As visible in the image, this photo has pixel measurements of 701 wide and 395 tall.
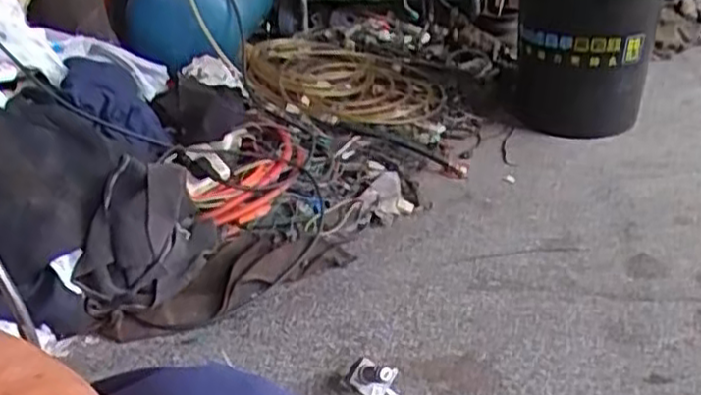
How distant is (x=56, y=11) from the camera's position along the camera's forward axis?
1.38m

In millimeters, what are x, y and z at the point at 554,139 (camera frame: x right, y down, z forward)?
(417, -120, 1472)

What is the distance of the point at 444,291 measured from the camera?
42.66 inches

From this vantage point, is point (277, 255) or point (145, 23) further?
point (145, 23)

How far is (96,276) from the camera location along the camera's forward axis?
39.53 inches

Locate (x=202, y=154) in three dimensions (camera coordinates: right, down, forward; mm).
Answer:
(-238, -69, 1158)

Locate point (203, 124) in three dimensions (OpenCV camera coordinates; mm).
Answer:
(-253, -126, 1238)

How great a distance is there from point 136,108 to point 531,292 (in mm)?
682

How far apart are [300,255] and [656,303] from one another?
529 mm

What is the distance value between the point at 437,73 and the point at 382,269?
613 mm

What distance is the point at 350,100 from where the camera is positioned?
4.729ft

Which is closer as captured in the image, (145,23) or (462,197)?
(462,197)

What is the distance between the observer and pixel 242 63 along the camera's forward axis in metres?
1.47

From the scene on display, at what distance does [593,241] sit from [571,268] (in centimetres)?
9.1

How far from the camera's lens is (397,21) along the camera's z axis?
1.64m

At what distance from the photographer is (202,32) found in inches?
56.21

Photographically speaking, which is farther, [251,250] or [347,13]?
[347,13]

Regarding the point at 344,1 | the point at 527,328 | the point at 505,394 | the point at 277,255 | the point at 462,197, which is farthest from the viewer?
the point at 344,1

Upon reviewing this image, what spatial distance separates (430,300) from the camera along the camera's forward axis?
106.1cm

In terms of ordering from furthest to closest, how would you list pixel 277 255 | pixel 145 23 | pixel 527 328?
pixel 145 23
pixel 277 255
pixel 527 328

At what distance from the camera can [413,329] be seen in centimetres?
100.4

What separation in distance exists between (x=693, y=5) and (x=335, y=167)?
0.95 meters

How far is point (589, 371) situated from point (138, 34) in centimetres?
109.7
